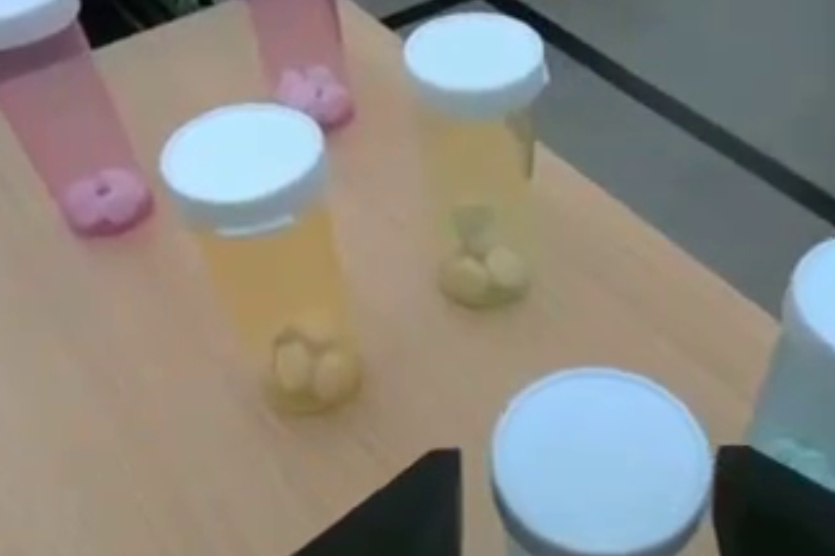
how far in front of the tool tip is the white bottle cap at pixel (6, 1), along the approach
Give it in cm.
Approx. 8.7 cm.
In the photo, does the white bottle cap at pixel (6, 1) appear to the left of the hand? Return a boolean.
True
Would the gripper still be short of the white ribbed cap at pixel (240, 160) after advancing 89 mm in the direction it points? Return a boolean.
False
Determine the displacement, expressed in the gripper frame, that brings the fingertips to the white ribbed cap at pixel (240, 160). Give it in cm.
Left by 5.3 cm, up by 3.5 cm, forward by 4.0 cm.
